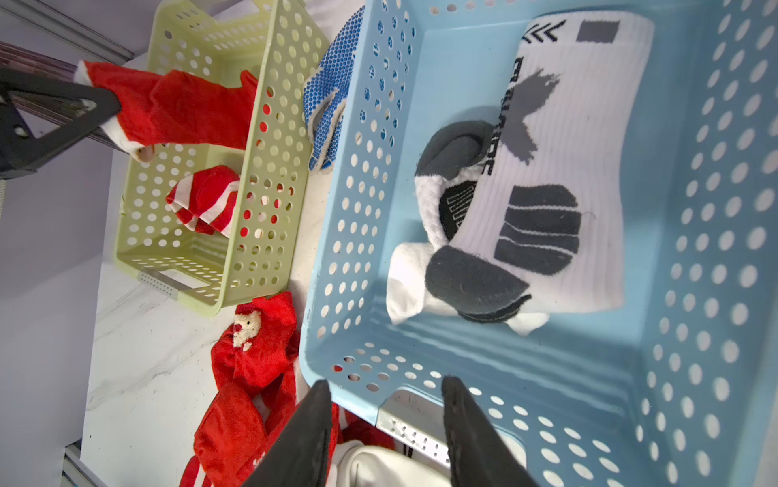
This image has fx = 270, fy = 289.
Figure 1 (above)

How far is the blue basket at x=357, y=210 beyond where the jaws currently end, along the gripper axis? That'd be 5.4 inches.
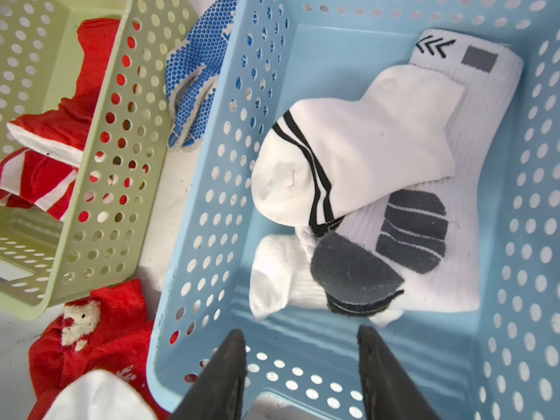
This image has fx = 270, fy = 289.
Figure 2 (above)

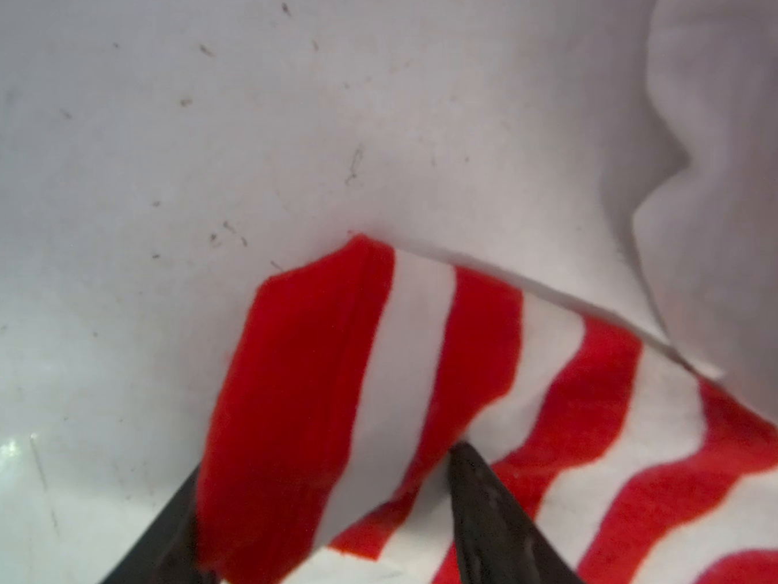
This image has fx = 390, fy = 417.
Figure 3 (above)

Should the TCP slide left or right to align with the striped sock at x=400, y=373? Right, judging by the image.
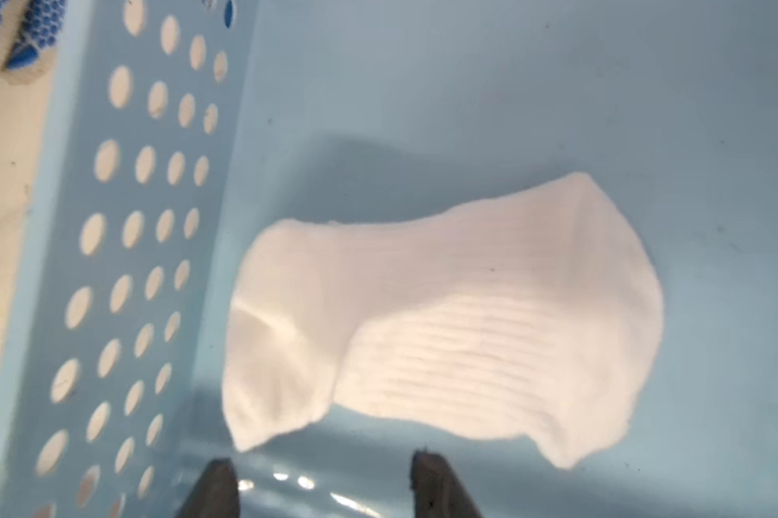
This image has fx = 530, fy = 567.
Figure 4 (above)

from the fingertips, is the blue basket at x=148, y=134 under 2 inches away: No.
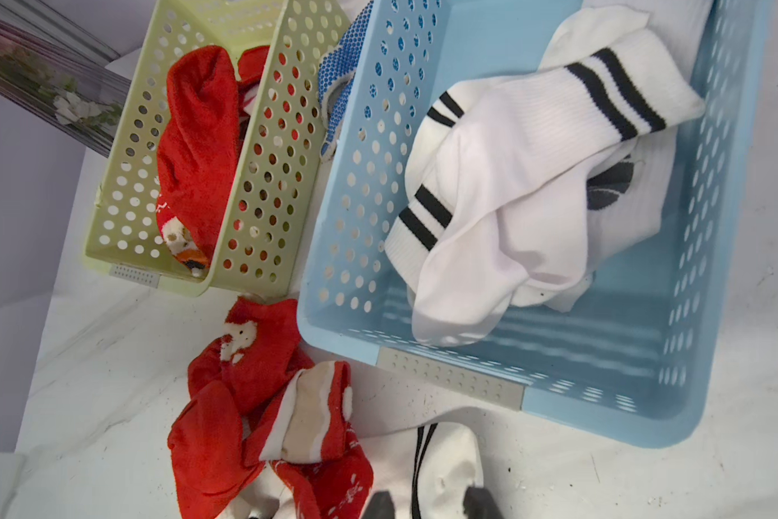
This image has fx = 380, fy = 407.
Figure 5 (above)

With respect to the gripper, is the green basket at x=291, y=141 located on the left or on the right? Left!
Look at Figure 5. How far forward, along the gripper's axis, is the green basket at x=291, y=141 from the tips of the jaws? Around 11.3 inches to go.
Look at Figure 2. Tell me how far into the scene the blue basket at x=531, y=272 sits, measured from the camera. Close to 6.0 inches.
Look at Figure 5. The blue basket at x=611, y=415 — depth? The camera is 6.0 inches from the blue basket at x=611, y=415.
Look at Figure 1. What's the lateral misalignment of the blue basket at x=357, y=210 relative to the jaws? Something like 0.9 inches left.
